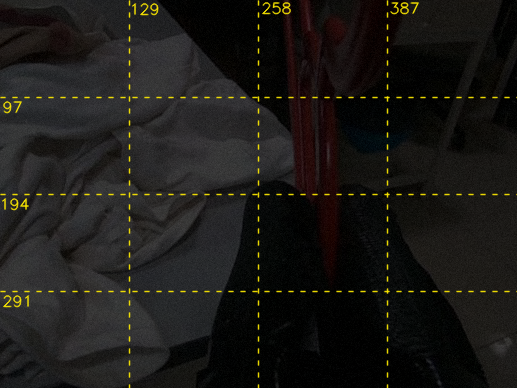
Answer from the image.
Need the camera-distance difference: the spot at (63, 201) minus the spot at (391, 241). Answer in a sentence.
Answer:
The spot at (63, 201) is farther from the camera than the spot at (391, 241) by 7.8 inches.
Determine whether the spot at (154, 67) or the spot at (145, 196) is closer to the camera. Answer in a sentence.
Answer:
Of the two, the spot at (154, 67) and the spot at (145, 196), the one nearest the camera is the spot at (145, 196).
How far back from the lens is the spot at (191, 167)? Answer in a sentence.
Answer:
Seen from the camera, the spot at (191, 167) lies at a depth of 13.1 inches.
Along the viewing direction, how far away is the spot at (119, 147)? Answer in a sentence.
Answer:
In this image, the depth of the spot at (119, 147) is roughly 11.9 inches.
